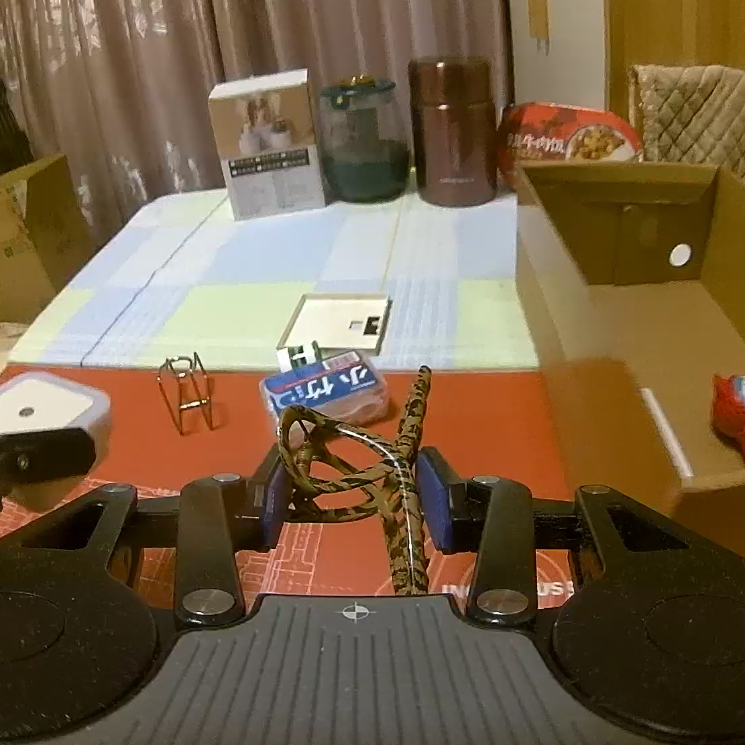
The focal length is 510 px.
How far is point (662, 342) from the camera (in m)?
0.372
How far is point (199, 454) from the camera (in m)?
0.352
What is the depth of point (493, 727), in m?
0.037
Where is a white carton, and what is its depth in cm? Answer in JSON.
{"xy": [268, 141], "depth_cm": 61.3}
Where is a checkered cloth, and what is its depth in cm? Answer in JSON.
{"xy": [223, 303], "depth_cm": 51.1}
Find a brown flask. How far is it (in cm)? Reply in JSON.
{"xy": [450, 125], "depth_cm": 57.3}
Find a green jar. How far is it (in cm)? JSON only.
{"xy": [363, 141], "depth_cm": 62.1}
